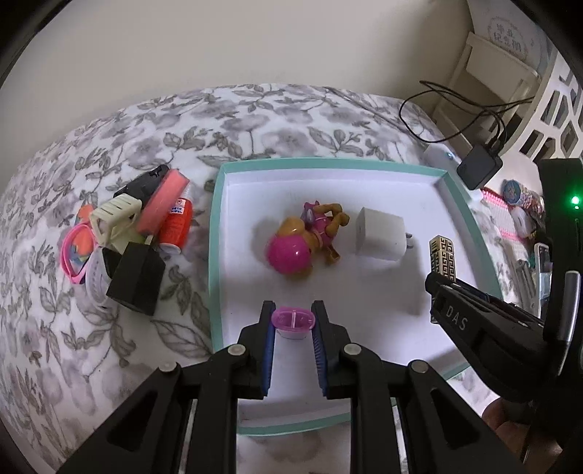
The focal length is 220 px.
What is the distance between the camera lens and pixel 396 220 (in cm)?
19.3

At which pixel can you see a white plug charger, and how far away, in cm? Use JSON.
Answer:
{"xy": [381, 237], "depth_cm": 18.2}

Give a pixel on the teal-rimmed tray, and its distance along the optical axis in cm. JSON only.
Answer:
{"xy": [215, 233], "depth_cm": 17.7}

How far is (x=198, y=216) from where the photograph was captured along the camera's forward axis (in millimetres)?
211

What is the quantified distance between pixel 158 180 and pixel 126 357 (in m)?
0.180

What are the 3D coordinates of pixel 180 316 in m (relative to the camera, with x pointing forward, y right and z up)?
(0.168, -0.094, -0.055)

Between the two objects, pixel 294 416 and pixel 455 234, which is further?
pixel 455 234

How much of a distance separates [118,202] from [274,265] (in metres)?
0.164

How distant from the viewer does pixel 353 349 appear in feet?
0.251

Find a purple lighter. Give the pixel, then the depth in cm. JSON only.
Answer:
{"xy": [292, 320], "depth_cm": 10.4}

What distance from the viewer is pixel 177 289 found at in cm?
17.8

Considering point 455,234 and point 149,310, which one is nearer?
point 149,310

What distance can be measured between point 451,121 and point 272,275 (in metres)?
0.588

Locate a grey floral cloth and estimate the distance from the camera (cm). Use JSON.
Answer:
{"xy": [153, 120], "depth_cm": 28.8}

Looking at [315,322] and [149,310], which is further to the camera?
[149,310]

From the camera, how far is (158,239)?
7.00 inches

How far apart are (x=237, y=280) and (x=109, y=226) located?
128 mm

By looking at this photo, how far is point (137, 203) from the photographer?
0.588 ft

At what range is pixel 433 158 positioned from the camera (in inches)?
10.89

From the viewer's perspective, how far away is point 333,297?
0.184m

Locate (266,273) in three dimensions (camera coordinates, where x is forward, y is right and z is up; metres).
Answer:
(0.189, -0.020, -0.019)
